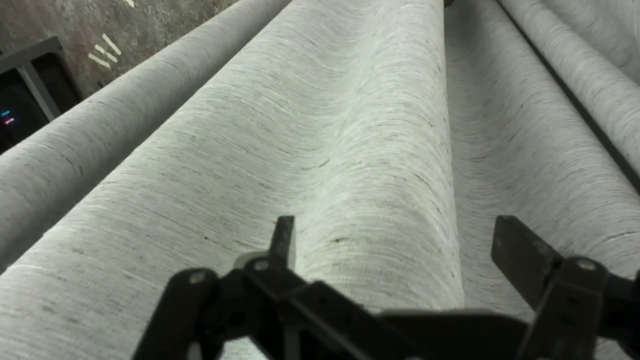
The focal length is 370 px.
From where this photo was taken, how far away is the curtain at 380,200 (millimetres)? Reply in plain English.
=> The curtain at 380,200 is at a depth of 216 mm.
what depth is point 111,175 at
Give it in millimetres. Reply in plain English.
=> The depth of point 111,175 is 288 mm.
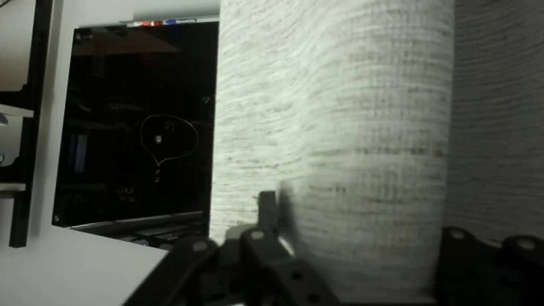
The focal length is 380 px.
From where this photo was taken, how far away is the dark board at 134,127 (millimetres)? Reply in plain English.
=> The dark board at 134,127 is at a depth of 1657 mm.
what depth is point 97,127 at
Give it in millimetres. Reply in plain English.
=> The depth of point 97,127 is 1739 mm.
